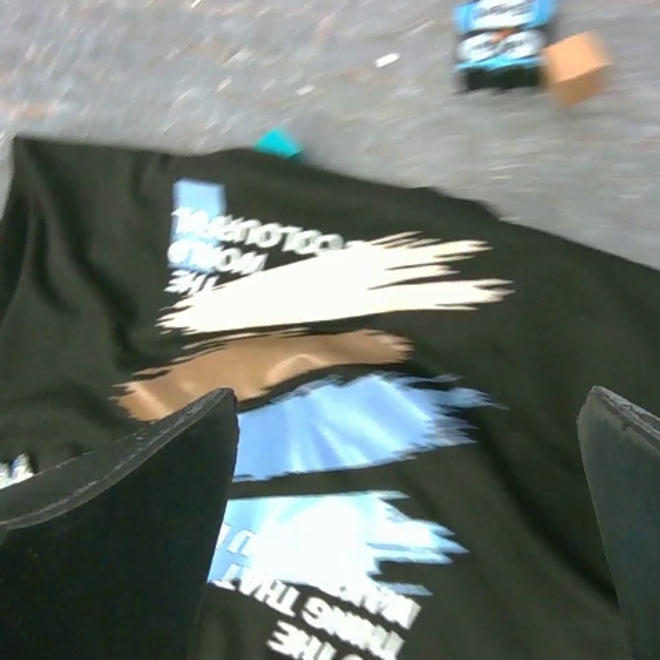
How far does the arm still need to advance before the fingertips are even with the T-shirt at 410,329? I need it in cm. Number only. 11.5
